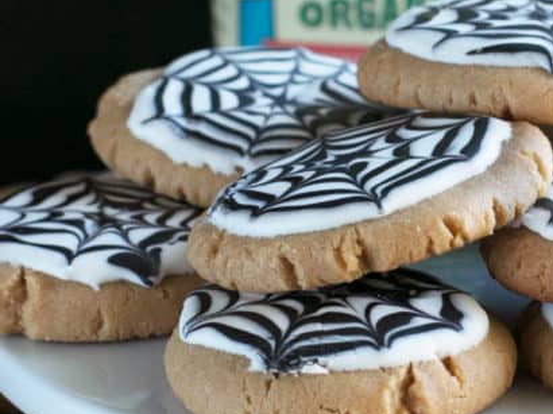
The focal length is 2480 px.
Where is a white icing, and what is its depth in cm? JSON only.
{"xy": [337, 324], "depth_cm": 45.2}
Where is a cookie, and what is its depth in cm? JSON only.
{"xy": [370, 200], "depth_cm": 45.1}
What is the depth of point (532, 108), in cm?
47.3
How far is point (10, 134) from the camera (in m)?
0.78
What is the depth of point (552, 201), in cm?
46.9
